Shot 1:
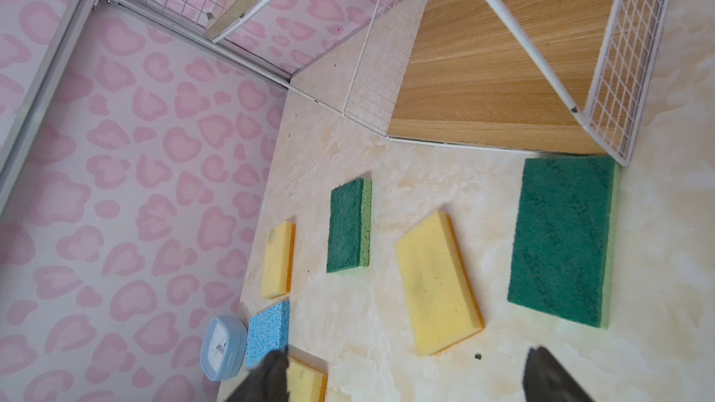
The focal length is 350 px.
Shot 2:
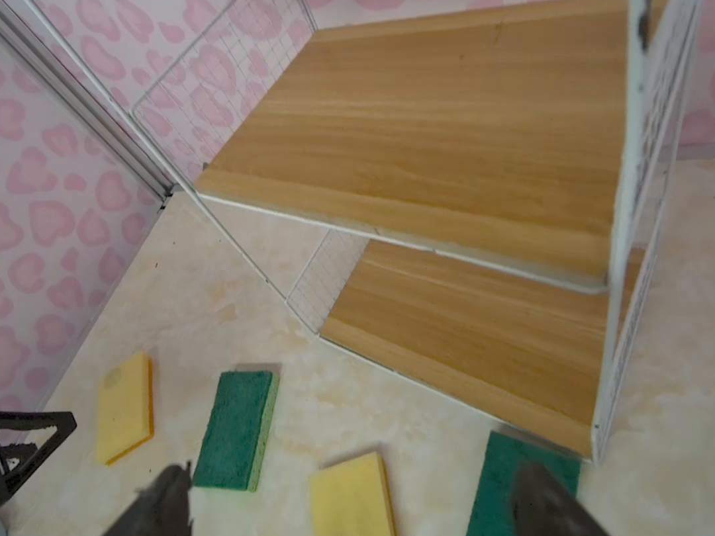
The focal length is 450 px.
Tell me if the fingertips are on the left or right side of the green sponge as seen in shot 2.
Right
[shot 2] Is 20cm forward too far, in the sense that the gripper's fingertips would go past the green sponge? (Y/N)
N
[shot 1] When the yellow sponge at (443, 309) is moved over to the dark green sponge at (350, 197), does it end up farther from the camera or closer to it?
Farther
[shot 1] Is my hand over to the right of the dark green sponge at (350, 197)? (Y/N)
Y
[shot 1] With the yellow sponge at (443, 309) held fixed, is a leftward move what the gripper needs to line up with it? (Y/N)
N
